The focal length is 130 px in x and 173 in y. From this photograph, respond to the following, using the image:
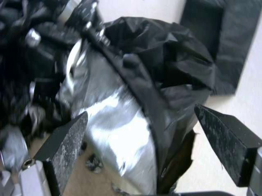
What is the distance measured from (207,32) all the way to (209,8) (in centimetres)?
5.2

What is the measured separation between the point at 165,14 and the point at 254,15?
10.34 inches

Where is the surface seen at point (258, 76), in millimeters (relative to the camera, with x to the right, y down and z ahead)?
(363, -50, 371)

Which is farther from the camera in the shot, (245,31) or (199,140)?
(199,140)

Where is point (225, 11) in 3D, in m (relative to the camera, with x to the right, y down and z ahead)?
(0.268, -0.186, 0.368)

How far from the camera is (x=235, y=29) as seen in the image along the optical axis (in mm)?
365

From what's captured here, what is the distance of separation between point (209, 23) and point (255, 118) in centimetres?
25.2

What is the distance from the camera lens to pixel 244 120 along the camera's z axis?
400 mm

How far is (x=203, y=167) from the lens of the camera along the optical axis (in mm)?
489

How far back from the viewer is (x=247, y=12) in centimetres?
34.6

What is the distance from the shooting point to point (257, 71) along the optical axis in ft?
1.220

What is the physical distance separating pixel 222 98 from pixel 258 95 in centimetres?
8.6

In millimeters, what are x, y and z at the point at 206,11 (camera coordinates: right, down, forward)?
(231, -201, 398)

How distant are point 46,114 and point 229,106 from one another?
642 millimetres

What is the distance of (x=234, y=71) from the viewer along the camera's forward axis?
386mm

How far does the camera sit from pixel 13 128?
40.6 cm

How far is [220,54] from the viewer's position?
385mm

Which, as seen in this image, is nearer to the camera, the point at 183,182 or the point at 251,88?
the point at 251,88

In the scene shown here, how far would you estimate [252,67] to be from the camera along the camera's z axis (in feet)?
1.235

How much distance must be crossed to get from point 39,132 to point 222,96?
64.5 cm

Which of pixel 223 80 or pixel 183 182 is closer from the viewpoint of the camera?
pixel 223 80
